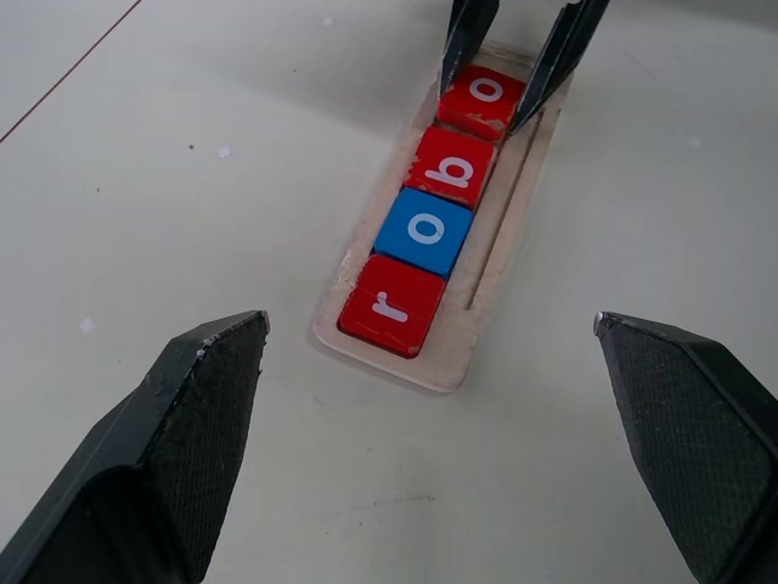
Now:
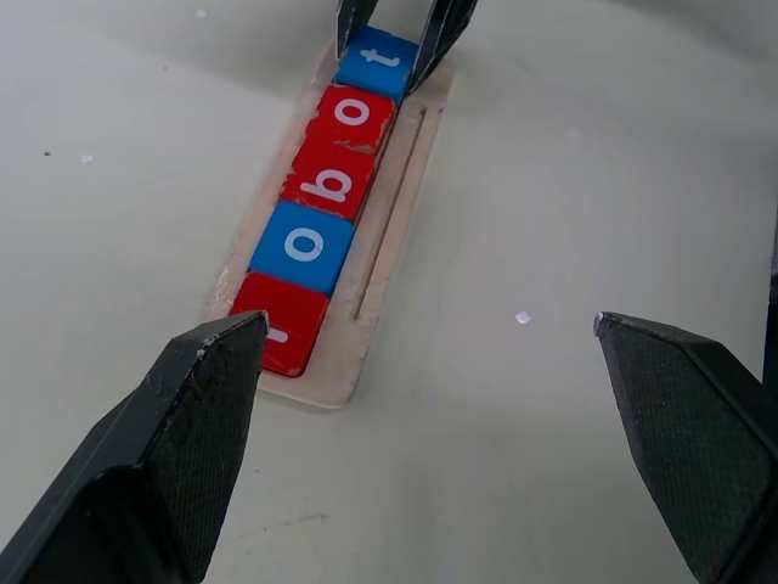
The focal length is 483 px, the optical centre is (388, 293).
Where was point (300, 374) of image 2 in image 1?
[415, 355]
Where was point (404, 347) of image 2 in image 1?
[516, 339]
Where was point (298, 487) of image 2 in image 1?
[408, 465]
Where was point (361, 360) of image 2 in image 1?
[474, 348]
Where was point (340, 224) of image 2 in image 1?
[460, 211]
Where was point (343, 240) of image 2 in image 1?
[462, 227]
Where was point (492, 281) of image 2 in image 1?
[608, 281]
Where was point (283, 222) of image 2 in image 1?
[407, 206]
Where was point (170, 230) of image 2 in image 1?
[296, 214]
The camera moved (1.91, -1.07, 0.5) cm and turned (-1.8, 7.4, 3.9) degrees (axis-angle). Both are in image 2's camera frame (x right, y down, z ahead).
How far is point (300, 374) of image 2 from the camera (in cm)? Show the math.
Same point in image 1: (415, 355)
Lens distortion: small
With the camera's turn undone = (415, 355) rotated by (1.8, -7.4, -3.9) degrees = (356, 340)
Parallax in x = 356 - 300 = 56 px
Pixels from centre = 356 - 388 = -32 px
Depth = (focal length * move right - pixels from centre * move ahead) / parallax = (483 * 1.91 - (-32) * 0.5) / 56 = (922.53 - (-16)) / 56 = 938.53 / 56 = 16.8 cm
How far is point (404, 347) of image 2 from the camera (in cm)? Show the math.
Same point in image 1: (516, 339)
Lens distortion: small
With the camera's turn undone = (516, 339) rotated by (1.8, -7.4, -3.9) degrees = (453, 316)
Parallax in x = 453 - 404 = 49 px
Pixels from centre = 453 - 388 = 65 px
Depth = (focal length * move right - pixels from centre * move ahead) / parallax = (483 * 1.91 - 65 * 0.5) / 49 = (922.53 - 32.5) / 49 = 890.03 / 49 = 18.2 cm
